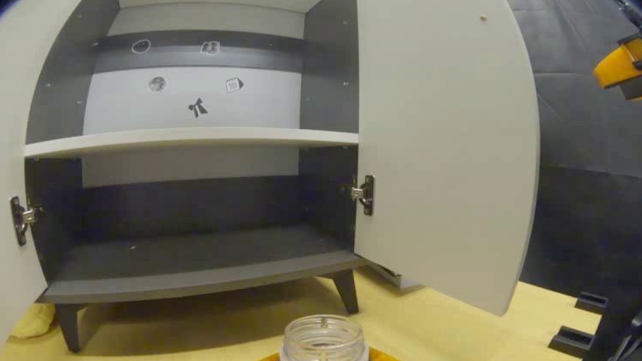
Looking at this photo, what's the depth of pixel <522, 347>? In cm, please.

25.7

is pixel <226, 186> more distant from the lens than pixel <450, 358>
Return a boolean.

true

Taking depth into account, what's the distance between pixel <450, 358> and pixel <316, 181>? In cm, please.

43.3

Tell me how far it is between pixel <226, 186> and pixel <520, 59>. In cm, please.

55.9

Pixel <316, 181> or pixel <520, 59>, which one's closer?

pixel <520, 59>

Can you estimate how far pixel <522, 347> is from pixel <148, 235>? In cm, please.

70.9

Which is the closer of the two, pixel <388, 316> or pixel <148, 235>?

pixel <388, 316>

